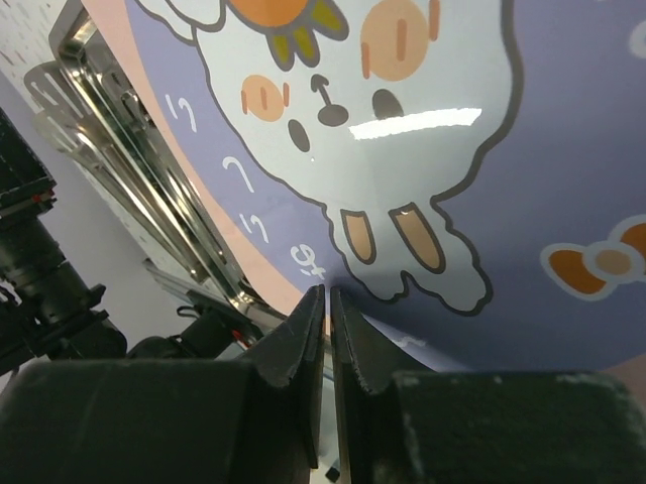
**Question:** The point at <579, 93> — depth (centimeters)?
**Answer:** 6.1 cm

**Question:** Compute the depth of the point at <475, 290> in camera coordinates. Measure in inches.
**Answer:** 4.0 in

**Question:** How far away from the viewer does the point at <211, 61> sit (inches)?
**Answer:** 4.4 in

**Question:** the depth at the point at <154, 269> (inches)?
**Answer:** 29.9 in

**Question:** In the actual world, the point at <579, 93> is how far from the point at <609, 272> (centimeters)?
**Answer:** 3.5 cm

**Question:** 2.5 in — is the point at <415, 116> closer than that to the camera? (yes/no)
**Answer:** no

